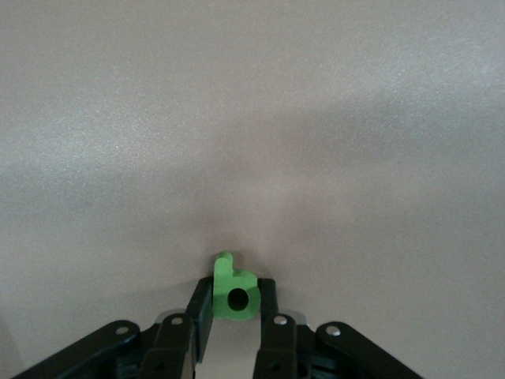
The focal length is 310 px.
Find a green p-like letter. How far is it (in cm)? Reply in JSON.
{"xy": [237, 296], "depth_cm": 15.5}
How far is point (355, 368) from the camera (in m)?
0.093
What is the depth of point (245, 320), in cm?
15.9
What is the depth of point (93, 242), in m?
0.155
